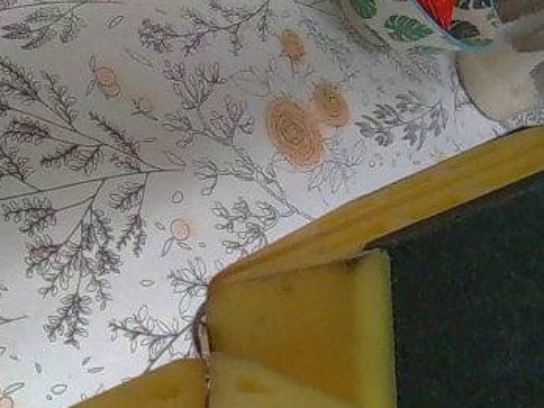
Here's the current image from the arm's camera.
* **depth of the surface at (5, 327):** 18.4 centimeters
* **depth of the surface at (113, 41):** 25.1 centimeters
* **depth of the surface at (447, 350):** 7.8 centimeters
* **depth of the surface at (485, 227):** 7.5 centimeters
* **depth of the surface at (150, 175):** 24.2 centimeters
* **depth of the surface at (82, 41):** 23.9 centimeters
